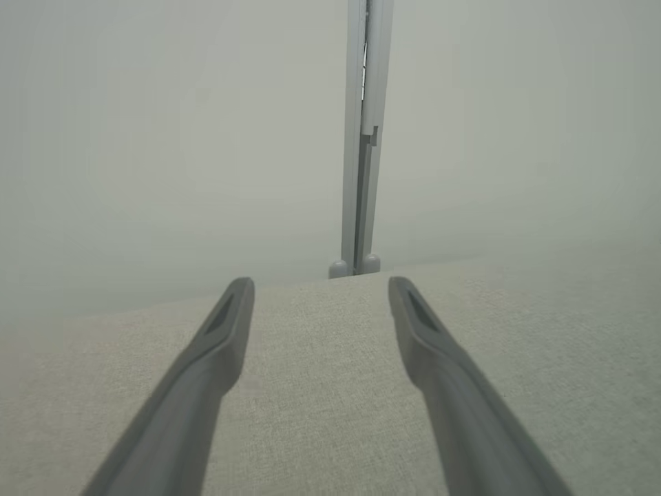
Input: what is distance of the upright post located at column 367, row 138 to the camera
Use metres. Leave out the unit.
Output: 0.635
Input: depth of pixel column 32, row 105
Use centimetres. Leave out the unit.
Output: 46.4
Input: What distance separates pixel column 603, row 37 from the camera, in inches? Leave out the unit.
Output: 26.2
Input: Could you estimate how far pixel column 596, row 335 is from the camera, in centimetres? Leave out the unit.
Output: 29.3
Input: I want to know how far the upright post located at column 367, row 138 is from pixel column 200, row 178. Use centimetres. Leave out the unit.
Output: 30.8
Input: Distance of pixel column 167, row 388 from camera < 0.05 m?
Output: no
